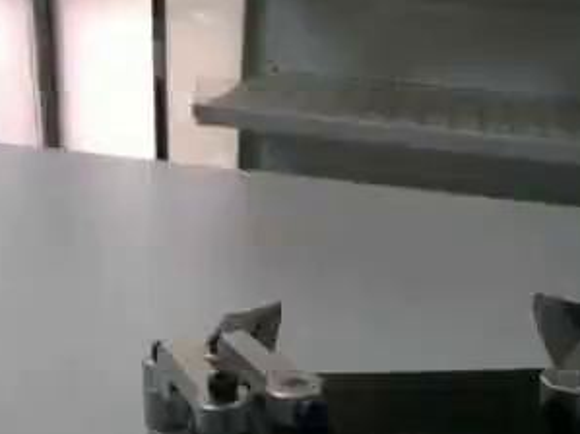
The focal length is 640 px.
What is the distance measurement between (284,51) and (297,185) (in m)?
0.962

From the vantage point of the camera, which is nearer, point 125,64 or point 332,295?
point 332,295

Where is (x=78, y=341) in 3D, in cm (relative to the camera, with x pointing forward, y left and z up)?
(36.7, 10.9, -6.5)

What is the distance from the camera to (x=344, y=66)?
4.898 feet

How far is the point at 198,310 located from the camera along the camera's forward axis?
0.398m

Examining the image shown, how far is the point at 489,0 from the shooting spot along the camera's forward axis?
135.1 centimetres

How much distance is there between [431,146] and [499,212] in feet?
1.886

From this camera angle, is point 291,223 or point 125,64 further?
point 125,64

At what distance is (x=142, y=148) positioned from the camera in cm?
197.2

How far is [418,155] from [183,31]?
76.7 centimetres

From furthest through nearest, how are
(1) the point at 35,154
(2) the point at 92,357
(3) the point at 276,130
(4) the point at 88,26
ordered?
1. (4) the point at 88,26
2. (3) the point at 276,130
3. (1) the point at 35,154
4. (2) the point at 92,357

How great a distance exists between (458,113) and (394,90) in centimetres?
21.9

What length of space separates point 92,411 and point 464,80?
1.284 meters

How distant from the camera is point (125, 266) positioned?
454 millimetres

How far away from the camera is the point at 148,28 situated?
184.2 cm

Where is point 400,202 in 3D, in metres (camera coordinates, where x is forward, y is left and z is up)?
(0.584, -0.103, 0.014)

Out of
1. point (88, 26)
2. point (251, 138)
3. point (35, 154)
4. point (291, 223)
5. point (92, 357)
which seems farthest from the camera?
point (88, 26)

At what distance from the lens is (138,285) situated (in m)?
0.427

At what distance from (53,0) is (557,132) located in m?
1.464

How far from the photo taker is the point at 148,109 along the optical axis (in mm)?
1927

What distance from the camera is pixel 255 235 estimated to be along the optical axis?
50.9cm

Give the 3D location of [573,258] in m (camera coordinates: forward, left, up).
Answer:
(0.473, -0.219, -0.033)

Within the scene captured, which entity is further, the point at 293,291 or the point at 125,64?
the point at 125,64
